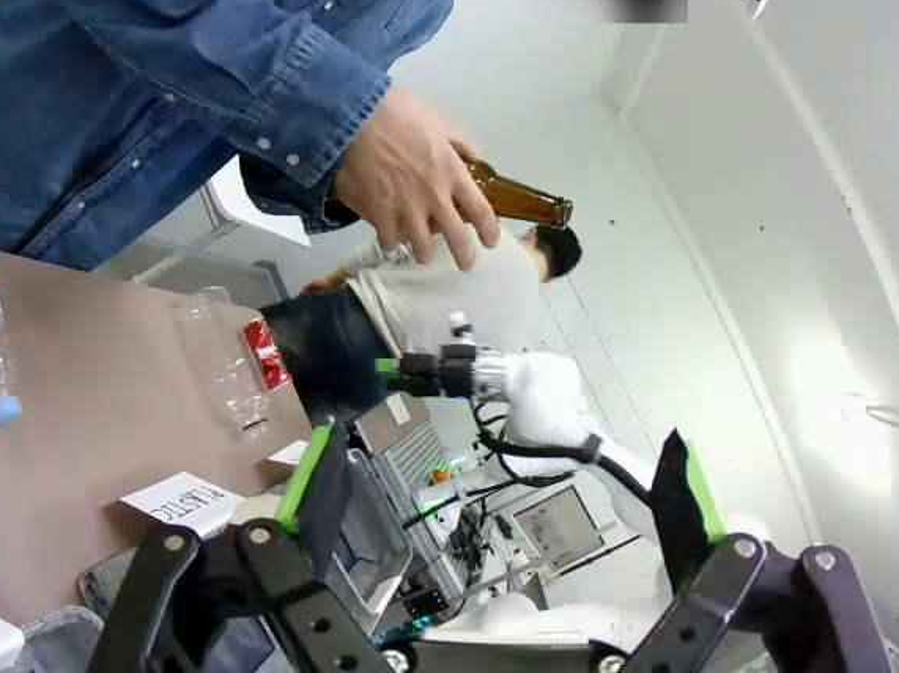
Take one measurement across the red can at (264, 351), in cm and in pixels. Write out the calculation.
Real span ≈ 13.4 cm
Edge pixels: (251, 321), (280, 387)
Span in pixels = √((280 − 251)² + (387 − 321)²) = 72 px
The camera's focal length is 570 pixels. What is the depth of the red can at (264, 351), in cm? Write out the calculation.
Distance from the camera = focal length × real span / span in pixels = 570 × 13.4 / 72 = 106.1 cm
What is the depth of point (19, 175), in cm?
46.9
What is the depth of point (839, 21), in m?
1.43
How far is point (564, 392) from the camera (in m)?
0.89
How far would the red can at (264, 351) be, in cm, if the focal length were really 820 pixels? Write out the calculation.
Distance from the camera = focal length × real span / span in pixels = 820 × 13.4 / 72 = 152.6 cm
